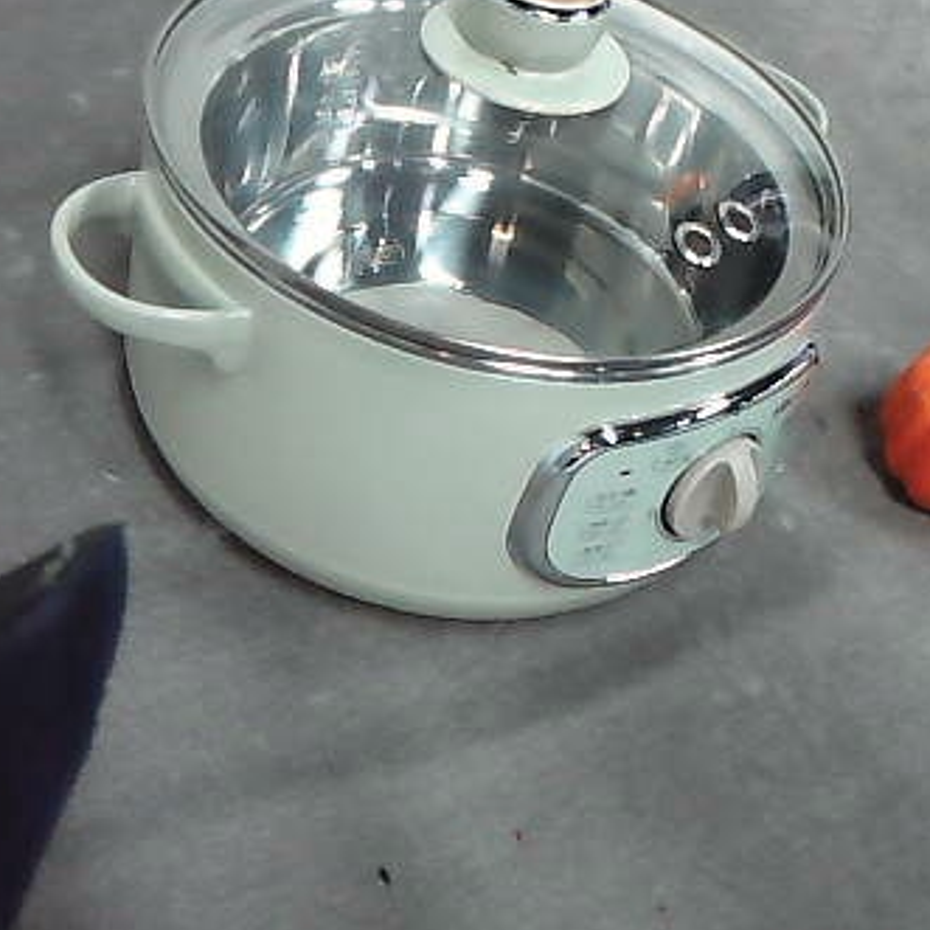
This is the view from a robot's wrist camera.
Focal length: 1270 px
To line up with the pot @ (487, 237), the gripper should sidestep left.
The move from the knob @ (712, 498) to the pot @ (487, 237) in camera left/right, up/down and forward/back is 79 mm to the left, 89 mm up and 152 mm forward.
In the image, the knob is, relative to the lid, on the right.
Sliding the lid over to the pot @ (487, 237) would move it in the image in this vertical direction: down.
